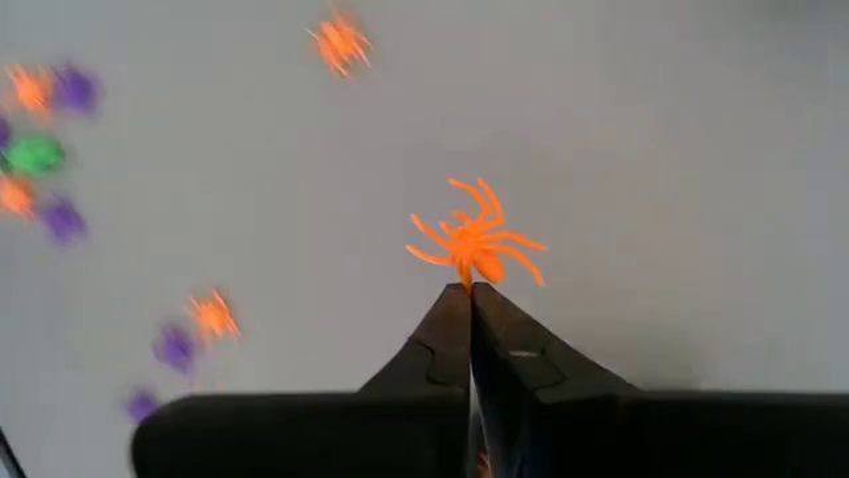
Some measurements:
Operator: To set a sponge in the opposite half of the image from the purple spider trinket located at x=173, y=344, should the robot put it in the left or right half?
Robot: right
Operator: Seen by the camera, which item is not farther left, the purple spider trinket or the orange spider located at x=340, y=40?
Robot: the orange spider
